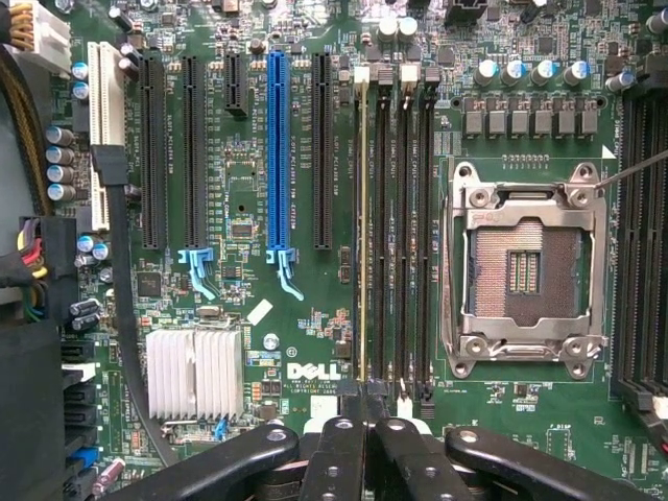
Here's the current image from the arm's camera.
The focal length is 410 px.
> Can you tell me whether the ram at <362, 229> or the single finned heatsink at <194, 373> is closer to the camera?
The closer one is the ram.
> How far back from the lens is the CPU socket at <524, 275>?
Roughly 7.7 in from the viewpoint.
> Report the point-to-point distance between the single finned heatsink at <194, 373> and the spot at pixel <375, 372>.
I get 3.5 in.
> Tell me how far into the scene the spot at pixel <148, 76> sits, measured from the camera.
That's 7.6 in.
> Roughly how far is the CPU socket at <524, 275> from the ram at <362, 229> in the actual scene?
I get 3.4 in.
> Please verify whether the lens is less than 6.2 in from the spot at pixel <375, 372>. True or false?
false
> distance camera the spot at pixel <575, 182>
Close to 7.6 in.
